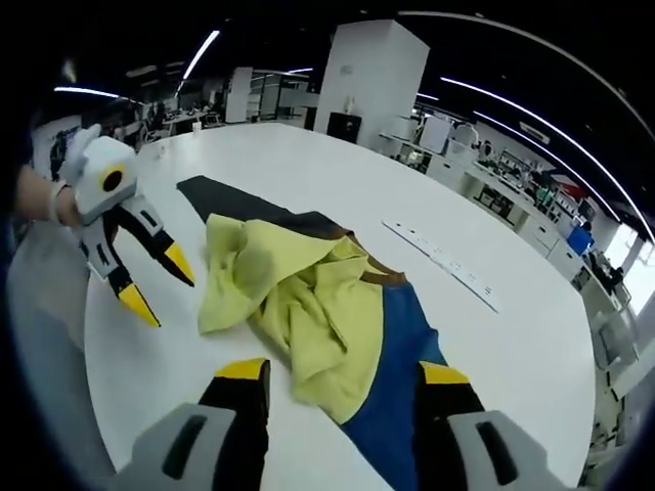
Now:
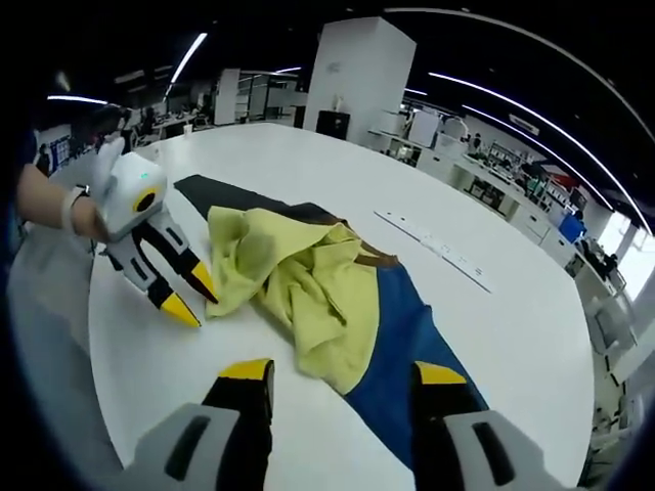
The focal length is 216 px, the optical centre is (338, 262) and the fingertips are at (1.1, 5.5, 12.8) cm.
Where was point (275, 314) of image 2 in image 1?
[273, 337]
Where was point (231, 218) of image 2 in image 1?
[230, 228]
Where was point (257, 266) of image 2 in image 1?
[255, 283]
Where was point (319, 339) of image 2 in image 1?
[317, 367]
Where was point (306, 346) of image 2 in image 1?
[303, 373]
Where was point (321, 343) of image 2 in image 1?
[319, 372]
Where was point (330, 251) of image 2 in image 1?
[334, 268]
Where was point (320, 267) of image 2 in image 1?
[323, 285]
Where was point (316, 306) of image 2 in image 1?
[316, 329]
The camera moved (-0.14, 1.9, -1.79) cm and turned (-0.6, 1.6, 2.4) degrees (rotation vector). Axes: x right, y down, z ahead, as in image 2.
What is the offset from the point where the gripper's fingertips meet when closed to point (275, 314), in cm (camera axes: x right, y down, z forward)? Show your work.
In image 1: (273, 337)
Lens distortion: too large to triangulate
Estimated depth ~ 20.6 cm
Right of the camera ~ -6.3 cm
Down from the camera ~ 5.2 cm
Offset = (right, down, depth) - fingertips = (-6.3, 5.2, 20.6) - (1.1, 5.5, 12.8) = (-7.4, -0.3, 7.8) cm
Would the fingertips close on that exact spot? no
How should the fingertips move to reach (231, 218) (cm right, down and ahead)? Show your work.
In image 1: (230, 228)
Lens distortion: too large to triangulate
Estimated depth ~ 24.9 cm
Right of the camera ~ -13.7 cm
Down from the camera ~ -5.6 cm
Offset = (right, down, depth) - fingertips = (-13.7, -5.6, 24.9) - (1.1, 5.5, 12.8) = (-14.8, -11.1, 12.1) cm
Would the fingertips close on that exact spot? no
